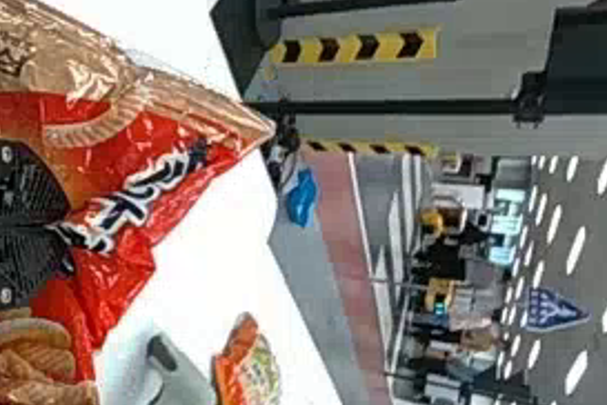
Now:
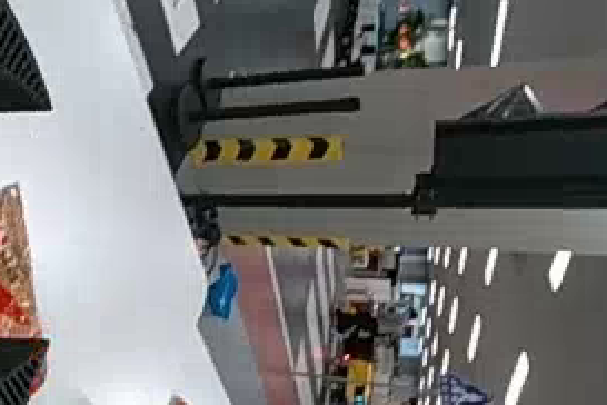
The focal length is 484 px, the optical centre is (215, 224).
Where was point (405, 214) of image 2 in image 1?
[505, 122]
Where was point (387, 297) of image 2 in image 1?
[479, 203]
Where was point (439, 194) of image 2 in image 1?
[548, 99]
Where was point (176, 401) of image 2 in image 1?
[244, 316]
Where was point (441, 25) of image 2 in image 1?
out of view
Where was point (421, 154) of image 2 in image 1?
[533, 49]
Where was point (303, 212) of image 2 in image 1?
[389, 117]
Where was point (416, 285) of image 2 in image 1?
[514, 192]
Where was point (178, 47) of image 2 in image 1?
out of view
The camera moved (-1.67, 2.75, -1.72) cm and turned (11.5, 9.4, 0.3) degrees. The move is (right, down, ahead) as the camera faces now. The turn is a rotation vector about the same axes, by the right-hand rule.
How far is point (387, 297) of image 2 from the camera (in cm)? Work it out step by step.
Same point in image 1: (479, 203)
Lens distortion: small
With the camera's turn undone = (479, 203) rotated by (-11.5, -9.4, -0.3) degrees = (386, 298)
Disparity in x = 386 − 387 = -1 px, too small to triangulate
Estimated depth ≈ 978.9 cm
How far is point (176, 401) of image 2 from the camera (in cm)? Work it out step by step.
Same point in image 1: (244, 316)
Lens distortion: small
With the camera's turn undone = (244, 316) rotated by (-11.5, -9.4, -0.3) degrees = (164, 423)
Disparity in y = 423 − 401 = 22 px
Pixels from centre = 423 − 224 = 199 px
Depth = (focal length × move down − pixels from centre × move ahead) / disparity = (484 × 2.75 − 199 × (-1.72)) / 22 = (1331 − (-342.28)) / 22 = 1673.28 / 22 = 76.1 cm
